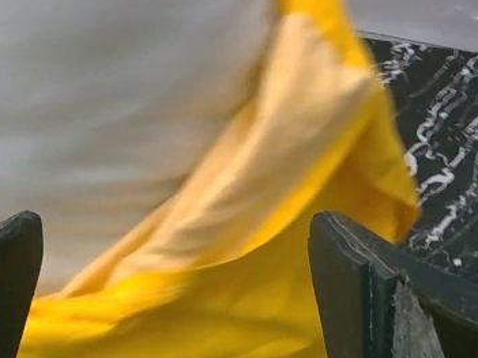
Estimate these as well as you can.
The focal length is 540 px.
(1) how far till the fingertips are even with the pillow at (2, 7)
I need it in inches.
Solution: For the fingertips to be even with the pillow at (2, 7), the arm must advance 3.4 in.
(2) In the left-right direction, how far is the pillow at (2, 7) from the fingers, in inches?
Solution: The horizontal offset in the image from the tool tip to the pillow at (2, 7) is 2.5 in left.
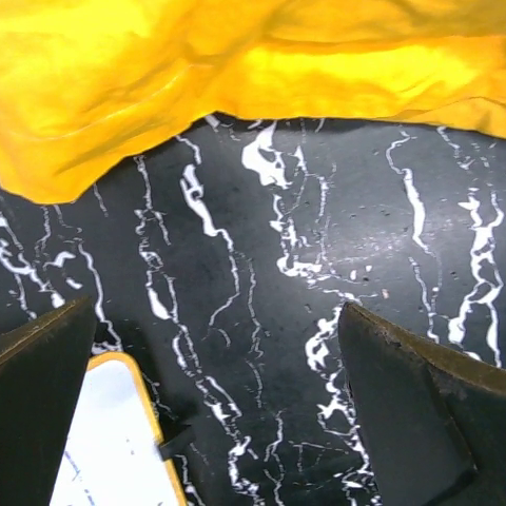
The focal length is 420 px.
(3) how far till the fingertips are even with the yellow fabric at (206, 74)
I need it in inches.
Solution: For the fingertips to be even with the yellow fabric at (206, 74), the arm must advance 4.6 in.
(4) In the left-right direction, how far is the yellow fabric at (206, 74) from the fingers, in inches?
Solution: The horizontal offset in the image from the tool tip to the yellow fabric at (206, 74) is 0.2 in left.
